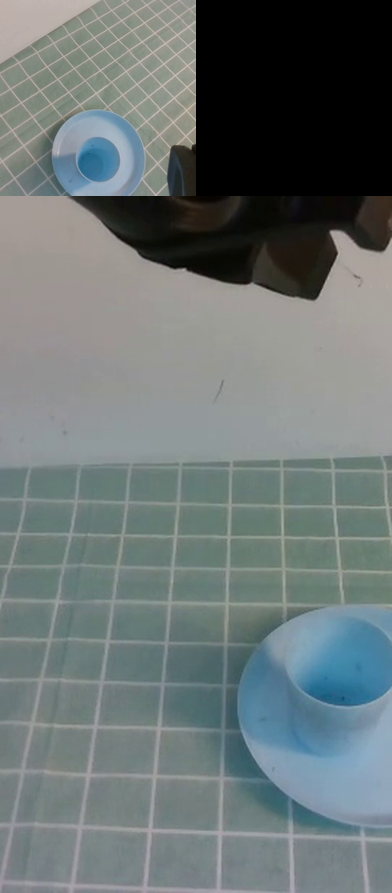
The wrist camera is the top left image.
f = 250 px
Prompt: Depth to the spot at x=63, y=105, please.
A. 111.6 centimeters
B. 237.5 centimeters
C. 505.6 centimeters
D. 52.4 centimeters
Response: D. 52.4 centimeters

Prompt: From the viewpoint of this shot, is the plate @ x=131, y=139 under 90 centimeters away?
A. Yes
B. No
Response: A. Yes

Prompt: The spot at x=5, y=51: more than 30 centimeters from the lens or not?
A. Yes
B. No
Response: A. Yes

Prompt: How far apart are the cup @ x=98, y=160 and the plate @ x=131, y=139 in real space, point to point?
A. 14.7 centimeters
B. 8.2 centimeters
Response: B. 8.2 centimeters

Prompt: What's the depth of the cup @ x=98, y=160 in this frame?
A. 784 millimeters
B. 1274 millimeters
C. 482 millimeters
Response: C. 482 millimeters

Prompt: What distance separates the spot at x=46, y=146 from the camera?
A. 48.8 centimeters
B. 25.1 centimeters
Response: A. 48.8 centimeters

